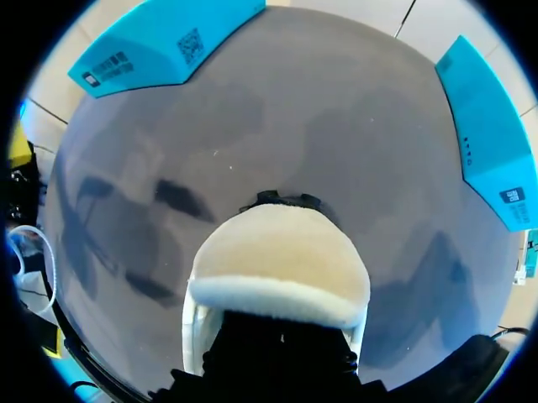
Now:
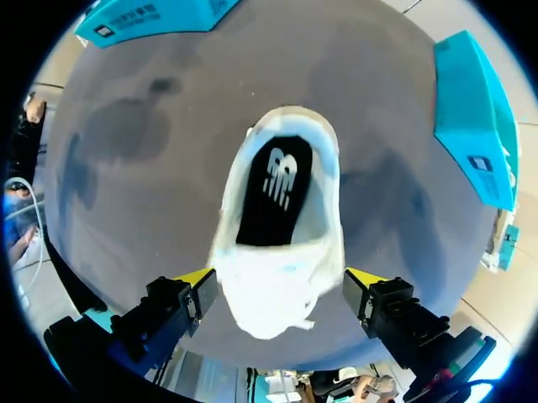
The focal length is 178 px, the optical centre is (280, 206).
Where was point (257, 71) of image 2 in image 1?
[236, 134]
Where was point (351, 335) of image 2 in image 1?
out of view
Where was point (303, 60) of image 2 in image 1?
[297, 111]
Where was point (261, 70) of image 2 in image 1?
[242, 131]
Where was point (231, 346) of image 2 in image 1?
out of view
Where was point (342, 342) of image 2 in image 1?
out of view
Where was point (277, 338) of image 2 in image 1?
out of view
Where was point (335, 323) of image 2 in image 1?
out of view
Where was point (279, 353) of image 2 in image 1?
out of view
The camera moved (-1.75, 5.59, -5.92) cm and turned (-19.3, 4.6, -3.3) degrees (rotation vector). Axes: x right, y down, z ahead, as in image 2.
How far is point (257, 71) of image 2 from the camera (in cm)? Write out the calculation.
Same point in image 1: (236, 134)
Lens distortion: too large to triangulate
Depth by eye ≈ 17.7 cm
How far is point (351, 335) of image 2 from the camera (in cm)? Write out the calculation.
Same point in image 1: out of view, so can't triangulate
Depth by eye ≈ 30.1 cm
